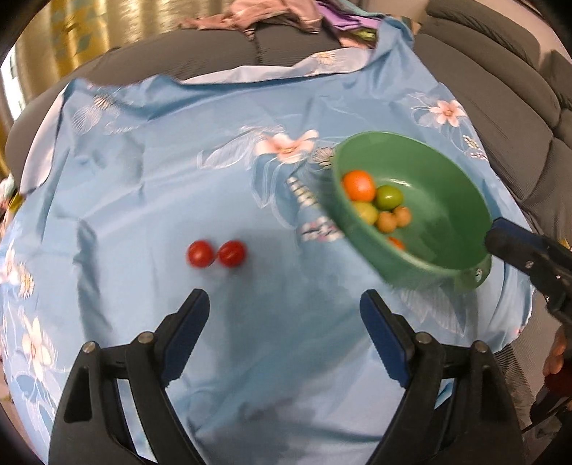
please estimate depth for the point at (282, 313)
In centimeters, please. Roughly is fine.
The point at (282, 313) sits about 19 centimeters away.
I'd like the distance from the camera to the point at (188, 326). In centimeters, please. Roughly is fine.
It's roughly 8 centimeters from the lens.
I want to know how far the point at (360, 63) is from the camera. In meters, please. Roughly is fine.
That's 0.47 meters.
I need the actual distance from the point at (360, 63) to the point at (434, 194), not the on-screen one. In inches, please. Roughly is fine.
Estimated: 18 inches.
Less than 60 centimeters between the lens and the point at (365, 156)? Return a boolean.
True
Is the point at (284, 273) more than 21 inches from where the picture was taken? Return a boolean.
False
